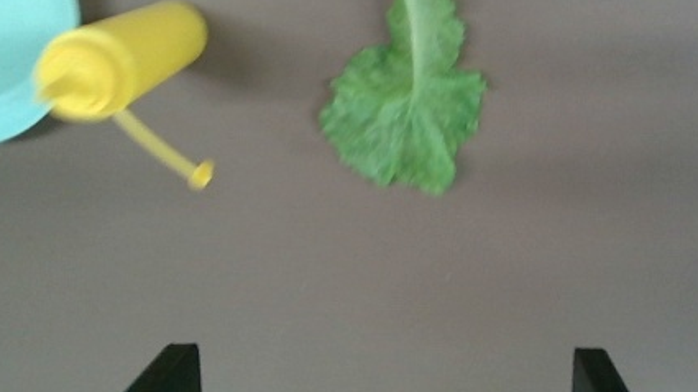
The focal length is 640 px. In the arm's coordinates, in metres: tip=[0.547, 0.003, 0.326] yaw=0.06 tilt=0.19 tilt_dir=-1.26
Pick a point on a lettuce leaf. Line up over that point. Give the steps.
Lettuce leaf: at (399, 117)
Spot straight below the gripper: (393, 87)
Error right in the image ≈ 0.004 m
Error up in the image ≈ -0.022 m
Image right, in the arm's axes = (cos(yaw), sin(yaw)) = (cos(0.06), sin(0.06)) = (0.998, 0.060)
Image up, in the arm's axes = (-sin(yaw), cos(yaw)) = (-0.060, 0.998)
Move = error right × image right + error up × image up = 0.004 × (0.998, 0.060) + (-0.022) × (-0.060, 0.998) = (0.005, -0.022) m
New position = tip + move = (0.547, 0.003) + (0.005, -0.022) = (0.552, -0.019) m
Length of the move = √(0.005² + (-0.022)²) = 0.023 m
Lined up before the move (within 0.02 m)? 0.023 ≥ 0.02, so no
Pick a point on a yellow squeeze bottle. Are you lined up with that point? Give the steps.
Yellow squeeze bottle: at (96, 68)
Spot straight below the gripper: (393, 87)
Error right in the image ≈ -0.148 m
Error up in the image ≈ 0.045 m
Image right, in the arm's axes = (cos(yaw), sin(yaw)) = (cos(0.06), sin(0.06)) = (0.998, 0.060)
Image up, in the arm's axes = (-sin(yaw), cos(yaw)) = (-0.060, 0.998)
Move = error right × image right + error up × image up = -0.148 × (0.998, 0.060) + 0.045 × (-0.060, 0.998) = (-0.150, 0.036) m
New position = tip + move = (0.547, 0.003) + (-0.150, 0.036) = (0.397, 0.039) m
Length of the move = √((-0.150)² + 0.036²) = 0.154 m
Lined up (within 0.02 m)? 0.154 ≥ 0.02, so no
